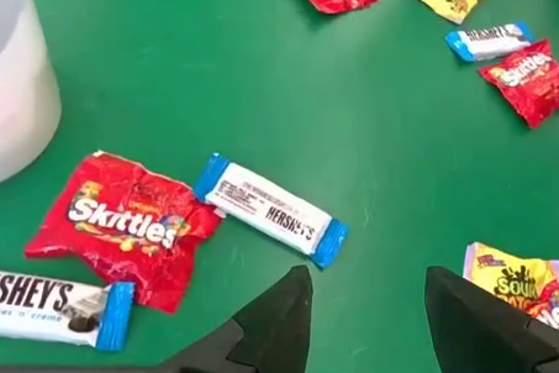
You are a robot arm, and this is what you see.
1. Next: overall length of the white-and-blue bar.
9.6 centimeters
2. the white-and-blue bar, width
3.0 centimeters
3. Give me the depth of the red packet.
21.5 centimeters
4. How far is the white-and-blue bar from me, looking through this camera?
24.2 centimeters
